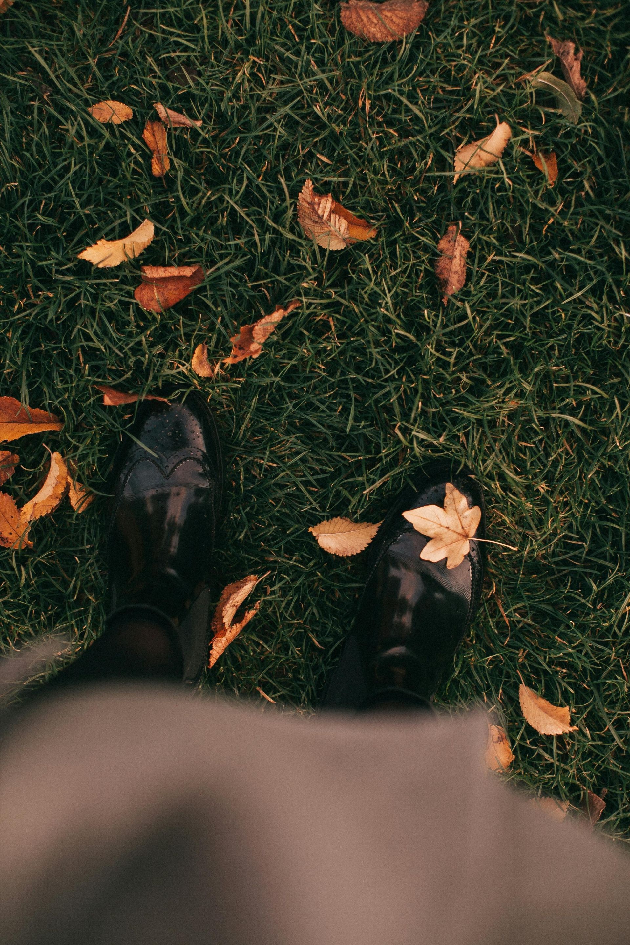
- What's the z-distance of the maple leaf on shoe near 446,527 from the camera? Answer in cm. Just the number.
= 57.3
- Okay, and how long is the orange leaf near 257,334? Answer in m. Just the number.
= 0.079
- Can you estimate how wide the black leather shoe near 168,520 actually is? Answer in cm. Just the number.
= 8.8
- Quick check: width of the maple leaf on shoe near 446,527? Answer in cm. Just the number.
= 6.4
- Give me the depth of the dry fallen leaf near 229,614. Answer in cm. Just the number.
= 56.8
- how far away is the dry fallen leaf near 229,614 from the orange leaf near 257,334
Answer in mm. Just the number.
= 237
